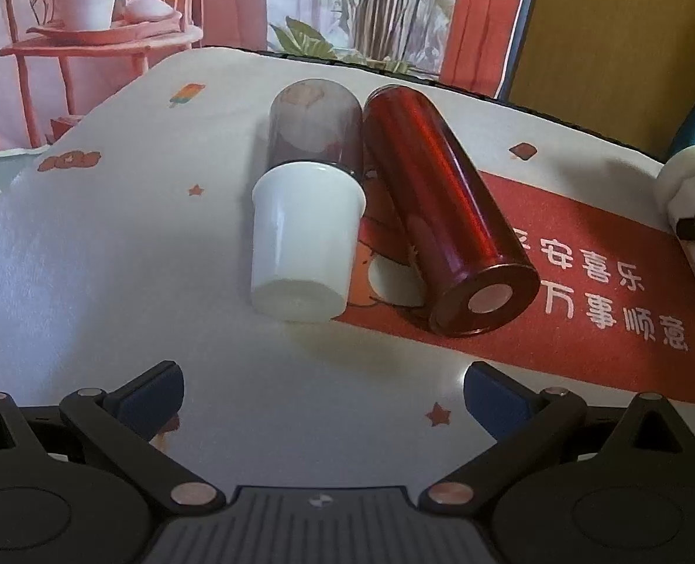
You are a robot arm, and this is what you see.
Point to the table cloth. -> (x=95, y=246)
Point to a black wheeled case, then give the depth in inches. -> This image doesn't seem to have a black wheeled case in it.
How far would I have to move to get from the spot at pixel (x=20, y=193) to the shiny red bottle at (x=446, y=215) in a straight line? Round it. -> They're about 12 in apart.
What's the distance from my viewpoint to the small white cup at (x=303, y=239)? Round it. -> The camera is 8 in from the small white cup at (x=303, y=239).
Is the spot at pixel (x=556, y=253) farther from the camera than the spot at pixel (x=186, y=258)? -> yep
